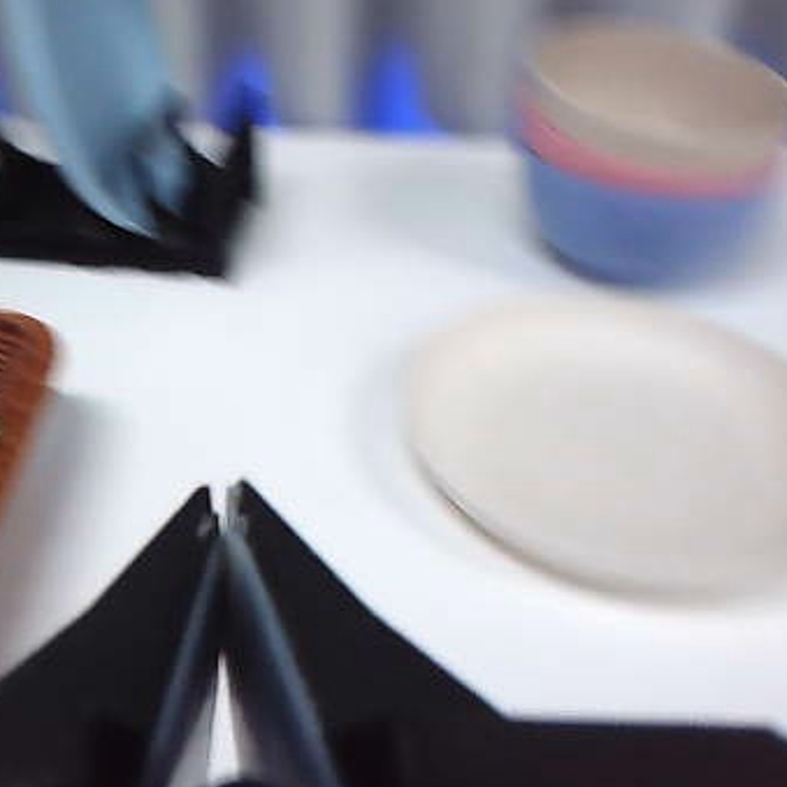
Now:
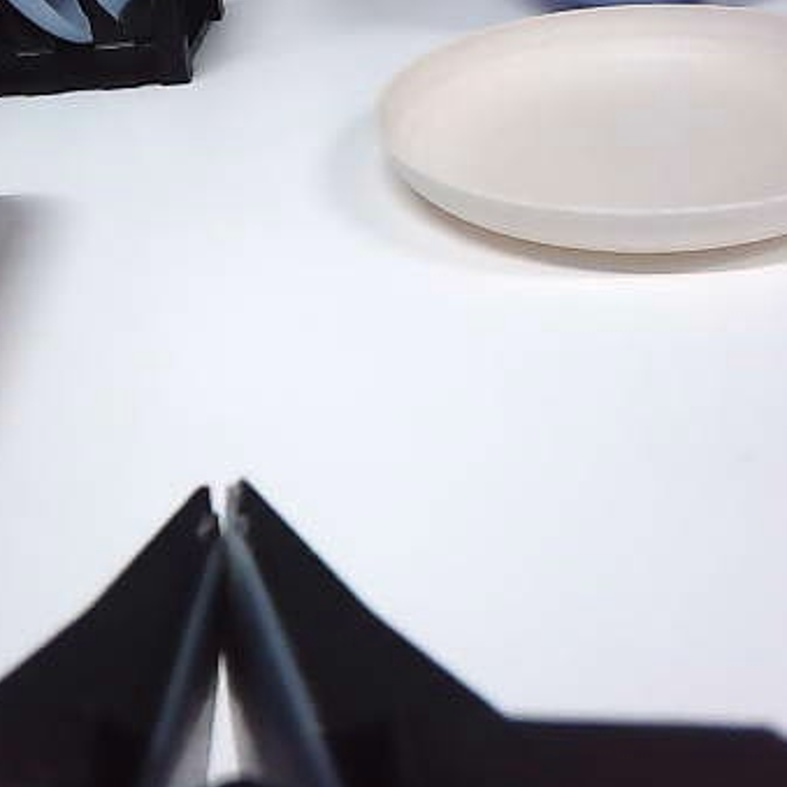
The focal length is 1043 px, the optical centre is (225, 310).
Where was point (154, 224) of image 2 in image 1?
[198, 449]
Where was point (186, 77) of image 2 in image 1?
[226, 272]
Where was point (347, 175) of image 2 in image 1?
[367, 423]
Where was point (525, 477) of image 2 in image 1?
out of view
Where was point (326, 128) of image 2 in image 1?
[350, 362]
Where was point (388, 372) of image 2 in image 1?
hidden
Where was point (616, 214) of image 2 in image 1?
[597, 551]
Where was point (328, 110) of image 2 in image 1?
[353, 340]
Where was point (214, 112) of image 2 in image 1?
[252, 322]
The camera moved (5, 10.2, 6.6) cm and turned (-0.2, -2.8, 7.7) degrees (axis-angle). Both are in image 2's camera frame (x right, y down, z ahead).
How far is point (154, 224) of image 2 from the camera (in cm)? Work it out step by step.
Match in image 1: (198, 449)
Lens distortion: small
With the camera's turn undone = (198, 449) rotated by (0.2, 2.8, -7.7) degrees = (267, 444)
Disparity in y = 444 - 224 = 220 px
Pixels from centre = 444 - 310 = 134 px
Depth = (focal length * move down - pixels from centre * move ahead) / disparity = (1043 * 10.2 - 134 * 6.6) / 220 = (10638.6 - 884.4) / 220 = 9754.2 / 220 = 44.3 cm
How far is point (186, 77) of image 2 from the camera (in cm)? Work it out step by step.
Match in image 1: (226, 272)
Lens distortion: small
With the camera's turn undone = (226, 272) rotated by (0.2, 2.8, -7.7) degrees = (272, 265)
Disparity in y = 265 - 77 = 188 px
Pixels from centre = 265 - 310 = -45 px
Depth = (focal length * move down - pixels from centre * move ahead) / disparity = (1043 * 10.2 - (-45) * 6.6) / 188 = (10638.6 - (-297)) / 188 = 10935.6 / 188 = 58.2 cm
